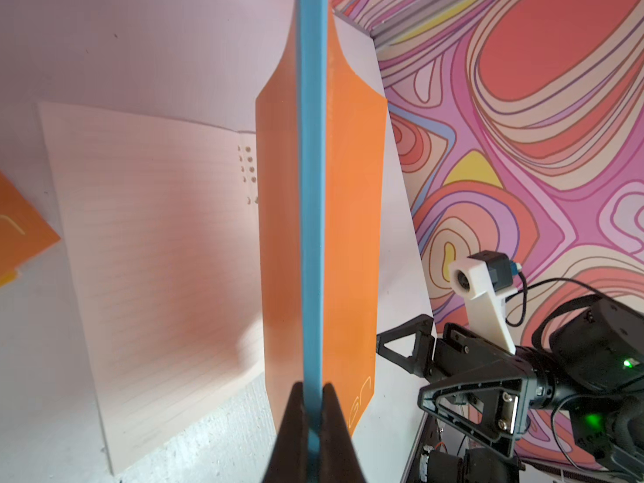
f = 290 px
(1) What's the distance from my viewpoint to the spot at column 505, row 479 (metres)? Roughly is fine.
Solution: 0.45 meters
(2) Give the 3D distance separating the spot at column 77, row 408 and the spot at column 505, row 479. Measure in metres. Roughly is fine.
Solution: 0.55 meters
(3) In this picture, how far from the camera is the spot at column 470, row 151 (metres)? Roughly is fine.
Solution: 0.64 meters
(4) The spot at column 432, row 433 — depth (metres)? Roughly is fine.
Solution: 0.57 meters
